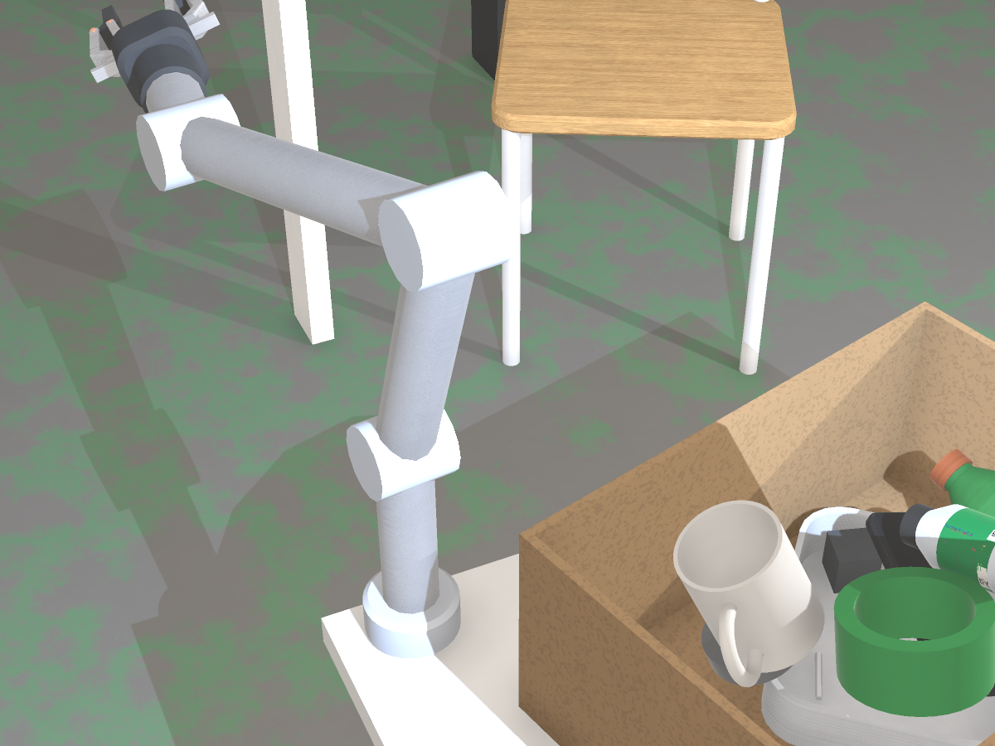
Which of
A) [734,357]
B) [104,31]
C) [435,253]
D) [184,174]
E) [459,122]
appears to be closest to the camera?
[435,253]

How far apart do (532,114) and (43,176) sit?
1.173 metres

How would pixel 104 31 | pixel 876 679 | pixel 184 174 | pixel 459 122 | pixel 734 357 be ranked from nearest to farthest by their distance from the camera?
pixel 876 679
pixel 184 174
pixel 104 31
pixel 734 357
pixel 459 122

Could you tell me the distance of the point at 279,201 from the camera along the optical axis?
3.364 ft

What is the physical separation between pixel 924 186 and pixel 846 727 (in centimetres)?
210.4

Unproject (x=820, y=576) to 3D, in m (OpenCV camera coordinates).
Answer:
(0.246, 0.155, 1.245)

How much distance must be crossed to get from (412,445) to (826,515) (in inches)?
14.15

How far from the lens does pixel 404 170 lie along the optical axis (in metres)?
3.092

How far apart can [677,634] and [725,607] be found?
0.167 m

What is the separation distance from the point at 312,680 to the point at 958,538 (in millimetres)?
1216

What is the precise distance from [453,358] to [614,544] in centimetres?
20.1

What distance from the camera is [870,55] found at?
135.40 inches

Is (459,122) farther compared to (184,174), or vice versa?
(459,122)

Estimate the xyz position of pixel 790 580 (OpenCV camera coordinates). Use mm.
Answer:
(190, 134, 1057)

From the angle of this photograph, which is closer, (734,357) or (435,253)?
(435,253)

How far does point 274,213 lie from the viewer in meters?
2.978

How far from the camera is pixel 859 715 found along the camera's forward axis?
3.576ft

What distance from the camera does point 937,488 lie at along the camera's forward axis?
1.307 metres

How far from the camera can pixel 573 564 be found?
1.096 metres

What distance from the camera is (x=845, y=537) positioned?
1.231 meters

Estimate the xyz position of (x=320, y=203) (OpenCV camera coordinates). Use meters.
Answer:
(-0.106, -0.102, 0.981)

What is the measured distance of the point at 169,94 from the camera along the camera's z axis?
3.783 ft
